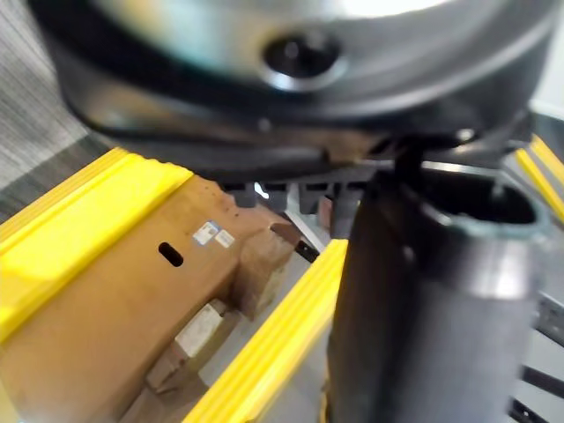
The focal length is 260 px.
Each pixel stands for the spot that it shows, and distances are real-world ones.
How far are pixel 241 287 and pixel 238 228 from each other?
13.9 cm

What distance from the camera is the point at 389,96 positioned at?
1.69 inches

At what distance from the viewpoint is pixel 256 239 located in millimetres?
595

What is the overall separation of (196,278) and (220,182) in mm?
532

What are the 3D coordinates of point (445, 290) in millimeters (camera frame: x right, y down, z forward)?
(22, 9, 39)

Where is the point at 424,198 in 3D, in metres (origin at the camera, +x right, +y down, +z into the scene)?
(0.022, -0.005, 0.044)

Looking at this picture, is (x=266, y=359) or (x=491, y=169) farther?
(x=266, y=359)

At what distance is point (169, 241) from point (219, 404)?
1.305 feet

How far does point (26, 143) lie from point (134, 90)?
2.859ft

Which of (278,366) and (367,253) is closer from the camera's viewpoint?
(367,253)

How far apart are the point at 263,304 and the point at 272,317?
0.288 metres

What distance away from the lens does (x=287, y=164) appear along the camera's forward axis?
0.209 feet

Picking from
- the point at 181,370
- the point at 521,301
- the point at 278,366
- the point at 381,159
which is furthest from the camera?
the point at 181,370

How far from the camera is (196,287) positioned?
567 mm

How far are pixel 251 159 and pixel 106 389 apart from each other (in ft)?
2.097

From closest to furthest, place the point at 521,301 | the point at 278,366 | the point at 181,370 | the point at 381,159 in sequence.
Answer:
the point at 521,301 → the point at 381,159 → the point at 278,366 → the point at 181,370

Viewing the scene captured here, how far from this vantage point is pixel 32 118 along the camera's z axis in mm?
612

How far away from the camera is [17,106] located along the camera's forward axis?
0.575 meters

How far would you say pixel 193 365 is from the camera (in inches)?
22.12

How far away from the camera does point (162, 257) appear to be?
60.3cm

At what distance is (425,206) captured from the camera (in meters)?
0.041

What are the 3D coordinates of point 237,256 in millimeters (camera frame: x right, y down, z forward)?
(-124, 65, 585)
